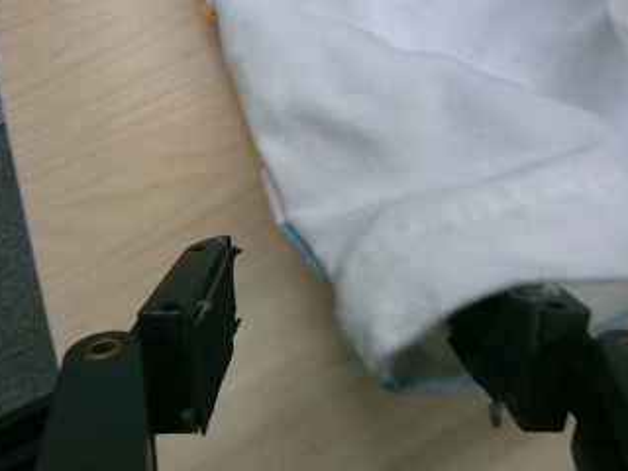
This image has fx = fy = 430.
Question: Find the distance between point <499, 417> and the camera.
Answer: It's about 0.136 m away.

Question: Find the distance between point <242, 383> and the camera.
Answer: It's about 0.146 m away.

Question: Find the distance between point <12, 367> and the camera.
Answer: It's about 0.857 m away.

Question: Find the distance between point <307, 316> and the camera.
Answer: It's about 0.155 m away.

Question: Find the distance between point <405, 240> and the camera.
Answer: It's about 0.104 m away.

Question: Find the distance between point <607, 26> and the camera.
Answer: It's about 0.178 m away.

